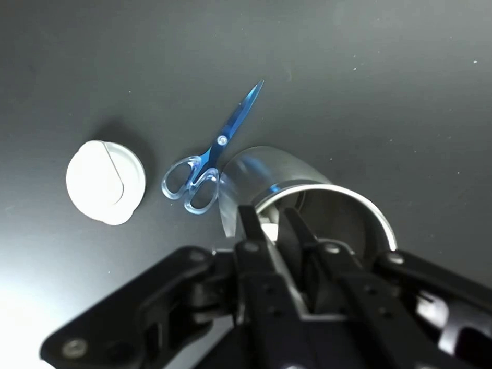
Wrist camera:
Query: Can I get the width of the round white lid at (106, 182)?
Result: 0.088 meters
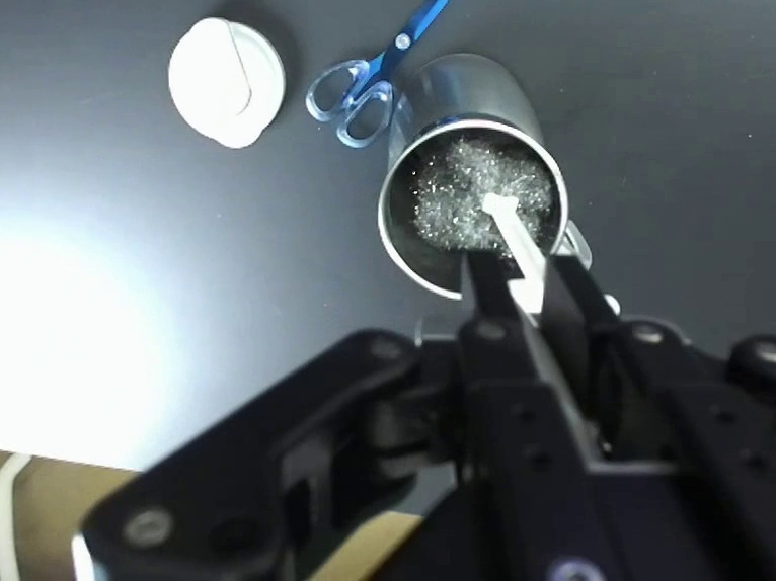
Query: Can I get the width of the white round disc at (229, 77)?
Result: 0.088 meters
